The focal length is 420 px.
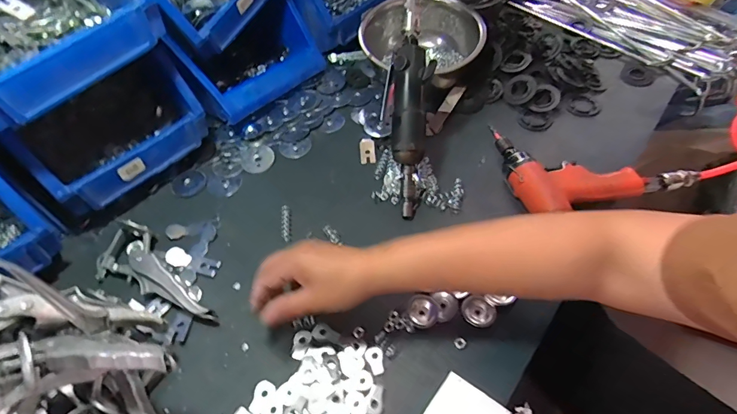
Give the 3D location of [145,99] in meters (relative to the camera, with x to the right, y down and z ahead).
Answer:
(-0.314, -0.151, 0.589)

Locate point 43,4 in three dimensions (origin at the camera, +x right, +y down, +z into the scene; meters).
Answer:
(-0.373, -0.233, 0.480)

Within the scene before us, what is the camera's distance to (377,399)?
1.265 feet

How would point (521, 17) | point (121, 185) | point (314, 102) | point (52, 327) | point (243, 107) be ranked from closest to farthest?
point (52, 327) < point (121, 185) < point (243, 107) < point (314, 102) < point (521, 17)

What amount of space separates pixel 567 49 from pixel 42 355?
77.1cm

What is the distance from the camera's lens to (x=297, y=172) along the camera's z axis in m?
0.58

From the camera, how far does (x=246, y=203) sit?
54.1cm

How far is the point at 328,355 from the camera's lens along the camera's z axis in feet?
1.35

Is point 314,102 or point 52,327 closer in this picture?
point 52,327

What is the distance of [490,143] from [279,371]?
1.257 feet

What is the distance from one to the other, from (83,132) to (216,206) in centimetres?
20.2

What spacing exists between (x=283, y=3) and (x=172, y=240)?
1.275 ft

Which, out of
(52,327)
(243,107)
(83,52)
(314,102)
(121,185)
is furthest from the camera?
(314,102)

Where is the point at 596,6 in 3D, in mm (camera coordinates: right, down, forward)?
(400, -352, 734)

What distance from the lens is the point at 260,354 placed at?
1.377ft

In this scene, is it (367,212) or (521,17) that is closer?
(367,212)

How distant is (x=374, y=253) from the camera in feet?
1.20

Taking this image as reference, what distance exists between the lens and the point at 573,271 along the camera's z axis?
13.32 inches

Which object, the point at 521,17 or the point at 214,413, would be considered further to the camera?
the point at 521,17

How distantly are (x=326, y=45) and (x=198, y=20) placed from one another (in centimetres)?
21.6

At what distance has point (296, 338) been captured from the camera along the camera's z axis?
1.402 ft

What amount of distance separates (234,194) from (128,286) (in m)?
0.16

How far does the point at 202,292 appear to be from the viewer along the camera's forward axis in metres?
0.47
